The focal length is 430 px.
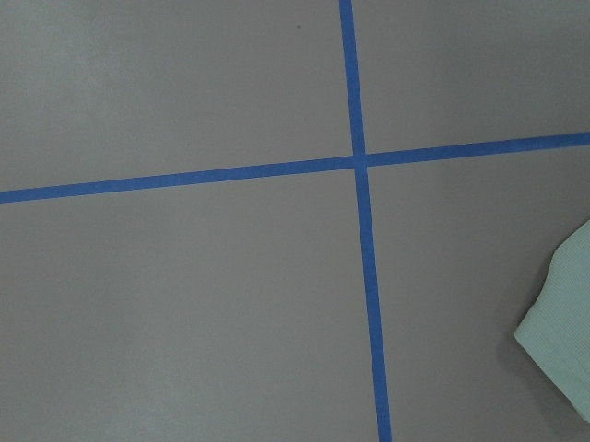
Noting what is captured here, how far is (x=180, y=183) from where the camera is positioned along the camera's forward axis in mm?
350

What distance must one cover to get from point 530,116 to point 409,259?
5.59 inches

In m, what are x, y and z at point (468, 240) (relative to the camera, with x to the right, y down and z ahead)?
(0.133, 0.013, 0.329)

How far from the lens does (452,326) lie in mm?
329

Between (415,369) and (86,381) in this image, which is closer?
(415,369)

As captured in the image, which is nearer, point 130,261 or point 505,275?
point 505,275

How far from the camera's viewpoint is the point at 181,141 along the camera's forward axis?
0.351m

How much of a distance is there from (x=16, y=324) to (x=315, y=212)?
27.1 centimetres

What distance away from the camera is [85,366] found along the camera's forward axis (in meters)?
0.356

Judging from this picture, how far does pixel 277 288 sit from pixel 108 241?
14.6 cm

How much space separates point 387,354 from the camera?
0.333 m

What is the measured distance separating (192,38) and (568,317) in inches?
14.31

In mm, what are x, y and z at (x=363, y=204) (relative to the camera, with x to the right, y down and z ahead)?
(54, -15, 337)

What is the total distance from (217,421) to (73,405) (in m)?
0.123

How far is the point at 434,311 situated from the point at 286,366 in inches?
4.87

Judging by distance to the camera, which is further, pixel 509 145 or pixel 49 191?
pixel 49 191

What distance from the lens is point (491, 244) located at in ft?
1.074

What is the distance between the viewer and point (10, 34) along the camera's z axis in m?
0.366

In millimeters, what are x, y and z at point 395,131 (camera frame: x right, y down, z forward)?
(78, -72, 335)

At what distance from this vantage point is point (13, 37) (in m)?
0.366

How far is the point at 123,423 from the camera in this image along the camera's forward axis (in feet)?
1.158
